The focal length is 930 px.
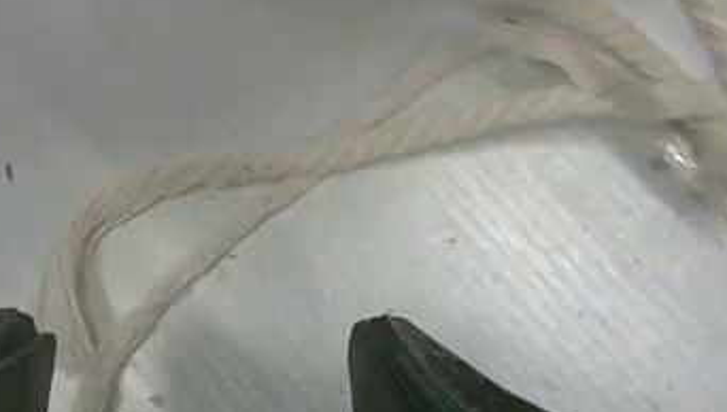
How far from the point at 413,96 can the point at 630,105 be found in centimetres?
4.0

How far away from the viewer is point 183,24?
0.195 meters

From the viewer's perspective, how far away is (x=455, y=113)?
0.186 m

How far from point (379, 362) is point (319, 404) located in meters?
0.054

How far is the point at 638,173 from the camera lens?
0.594ft

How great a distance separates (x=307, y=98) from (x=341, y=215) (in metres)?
0.025

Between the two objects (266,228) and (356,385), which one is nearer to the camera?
(356,385)

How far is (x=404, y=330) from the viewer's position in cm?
13.4

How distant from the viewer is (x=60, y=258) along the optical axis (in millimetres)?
187

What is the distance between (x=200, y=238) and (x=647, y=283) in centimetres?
8.5

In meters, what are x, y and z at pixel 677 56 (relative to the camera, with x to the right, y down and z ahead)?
(0.058, -0.028, 0.185)

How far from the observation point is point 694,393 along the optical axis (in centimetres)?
17.3

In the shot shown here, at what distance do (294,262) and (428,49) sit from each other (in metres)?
0.050

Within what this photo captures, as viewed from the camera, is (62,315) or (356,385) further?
(62,315)

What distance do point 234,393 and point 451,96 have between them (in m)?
0.072

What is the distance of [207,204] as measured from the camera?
18.7 centimetres

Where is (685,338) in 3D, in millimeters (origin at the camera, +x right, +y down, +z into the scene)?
(56, 24, 175)

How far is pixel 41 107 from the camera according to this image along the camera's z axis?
0.194 m

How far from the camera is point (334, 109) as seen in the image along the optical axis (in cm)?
18.8

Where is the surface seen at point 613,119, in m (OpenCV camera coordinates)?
(0.046, -0.016, 0.183)

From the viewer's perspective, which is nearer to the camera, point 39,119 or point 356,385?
point 356,385
